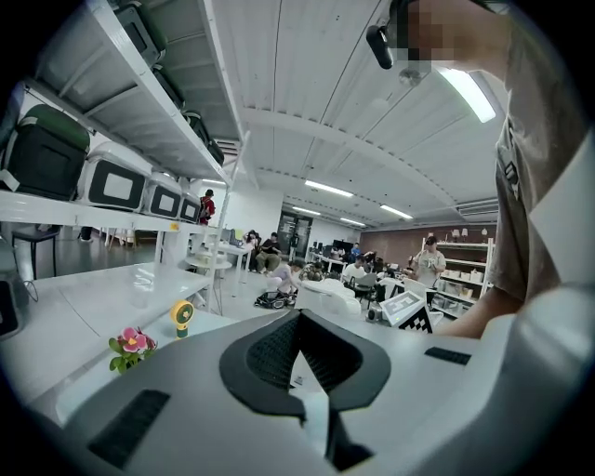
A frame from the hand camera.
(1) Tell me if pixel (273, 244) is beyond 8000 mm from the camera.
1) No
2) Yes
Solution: 1
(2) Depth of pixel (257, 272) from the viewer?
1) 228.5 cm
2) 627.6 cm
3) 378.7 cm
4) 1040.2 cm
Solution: 3
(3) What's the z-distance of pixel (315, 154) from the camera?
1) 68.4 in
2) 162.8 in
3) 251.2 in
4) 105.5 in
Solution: 4
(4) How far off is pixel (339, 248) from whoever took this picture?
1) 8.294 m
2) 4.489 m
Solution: 2
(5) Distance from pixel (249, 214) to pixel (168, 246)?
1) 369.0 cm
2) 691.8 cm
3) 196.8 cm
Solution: 1
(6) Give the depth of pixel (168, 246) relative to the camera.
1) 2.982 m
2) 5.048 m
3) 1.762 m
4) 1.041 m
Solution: 4
